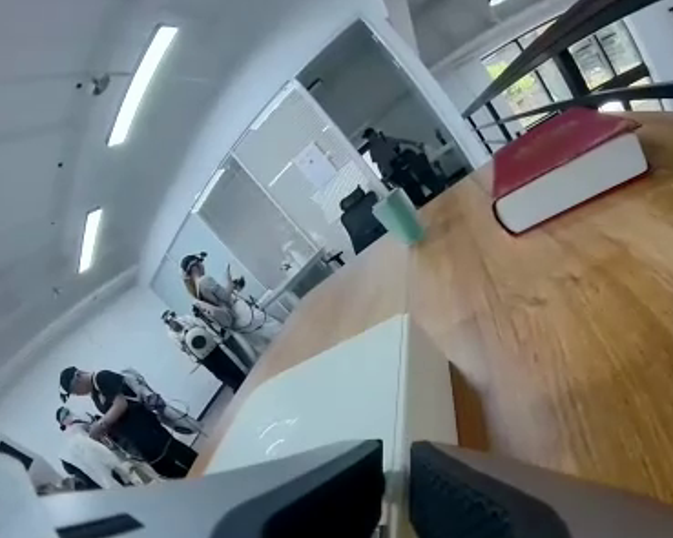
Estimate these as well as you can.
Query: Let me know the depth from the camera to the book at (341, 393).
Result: 15.9 cm or so.
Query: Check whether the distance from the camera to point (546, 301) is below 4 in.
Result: no
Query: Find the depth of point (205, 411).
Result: Estimated at 435.4 cm.
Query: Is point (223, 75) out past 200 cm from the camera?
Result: yes
